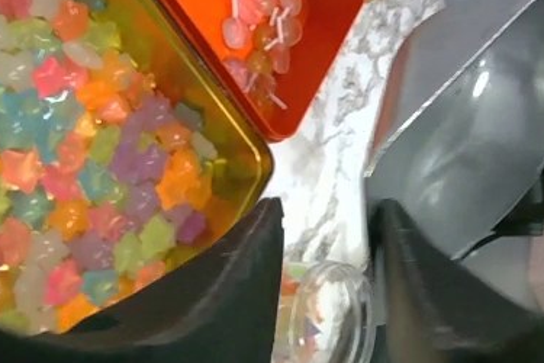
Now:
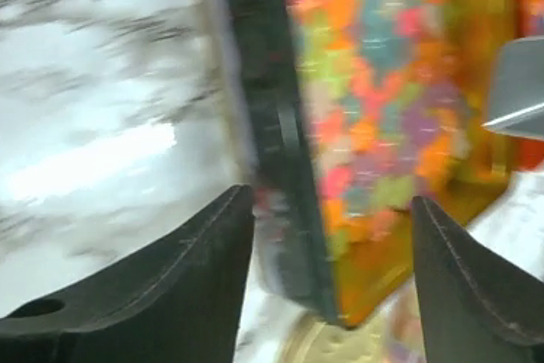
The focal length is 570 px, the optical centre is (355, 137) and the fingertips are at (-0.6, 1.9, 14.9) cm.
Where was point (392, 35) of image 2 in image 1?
[39, 103]
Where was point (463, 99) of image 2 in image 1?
[180, 105]
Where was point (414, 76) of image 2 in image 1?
[98, 122]
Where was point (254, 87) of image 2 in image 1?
out of view
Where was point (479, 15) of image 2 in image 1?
[138, 15]
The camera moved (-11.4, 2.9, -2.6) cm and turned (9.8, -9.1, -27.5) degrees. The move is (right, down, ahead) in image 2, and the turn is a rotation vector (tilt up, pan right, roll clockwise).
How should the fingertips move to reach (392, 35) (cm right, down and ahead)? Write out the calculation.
Match in image 1: (39, 103)
Lens distortion: small
With the camera's turn undone = (39, 103) rotated by (-9.8, 9.1, 27.5) degrees = (174, 86)
Parallax in x = 174 - 392 = -218 px
Pixels from centre = 174 - 355 = -181 px
Depth = (focal length * move right - pixels from centre * move ahead) / parallax = (570 * (-11.4) - (-181) * (-2.6)) / (-218) = (-6498 - 470.6) / (-218) = -6968.6 / (-218) = 32.0 cm
Right of the camera = (x - centre x) * depth / focal length = (392 - 355) * 32.0 / 570 = 2.1 cm
Down from the camera = (y - centre y) * depth / focal length = (35 - 137) * 32.0 / 570 = -5.7 cm
From the fingertips = (right, down, depth) - fingertips = (2.1, -5.7, 32.0) - (-0.6, 1.9, 14.9) = (2.7, -7.6, 17.1) cm
Between the fingers? no
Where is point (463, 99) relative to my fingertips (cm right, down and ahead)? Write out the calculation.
Match in image 1: (180, 105)
Lens distortion: small
With the camera's turn undone = (180, 105) rotated by (-9.8, 9.1, 27.5) degrees = (283, 145)
Parallax in x = 283 - 463 = -180 px
Pixels from centre = 283 - 355 = -72 px
Depth = (focal length * move right - pixels from centre * move ahead) / parallax = (570 * (-11.4) - (-72) * (-2.6)) / (-180) = (-6498 - 187.2) / (-180) = -6685.2 / (-180) = 37.1 cm
Right of the camera = (x - centre x) * depth / focal length = (463 - 355) * 37.1 / 570 = 7.0 cm
Down from the camera = (y - centre y) * depth / focal length = (99 - 137) * 37.1 / 570 = -2.5 cm
From the fingertips = (right, down, depth) - fingertips = (7.0, -2.5, 37.1) - (-0.6, 1.9, 14.9) = (7.6, -4.4, 22.2) cm
Between the fingers? no
